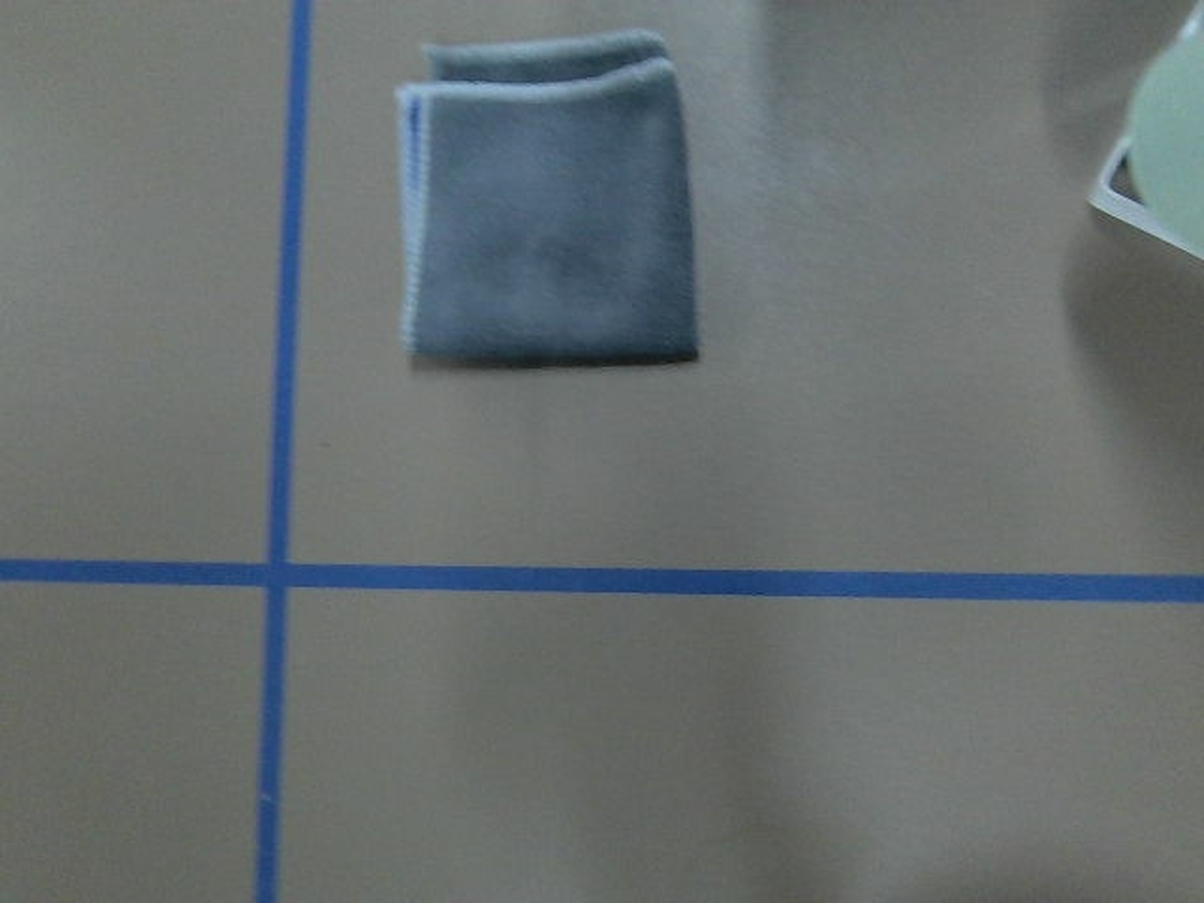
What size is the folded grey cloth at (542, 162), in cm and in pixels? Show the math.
Real span ≈ 15.3 cm
Edge pixels: (537, 42), (552, 365)
Span in pixels = √((552 - 537)² + (365 - 42)²) = 323 px
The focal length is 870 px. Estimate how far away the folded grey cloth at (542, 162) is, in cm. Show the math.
Distance from the camera = focal length × real span / span in pixels = 870 × 15.3 / 323 = 41.2 cm
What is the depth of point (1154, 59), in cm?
33.9
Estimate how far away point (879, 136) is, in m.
0.362
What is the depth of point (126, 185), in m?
0.460
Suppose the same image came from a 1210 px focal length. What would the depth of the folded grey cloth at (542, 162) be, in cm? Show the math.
Distance from the camera = focal length × real span / span in pixels = 1210 × 15.3 / 323 = 57.3 cm
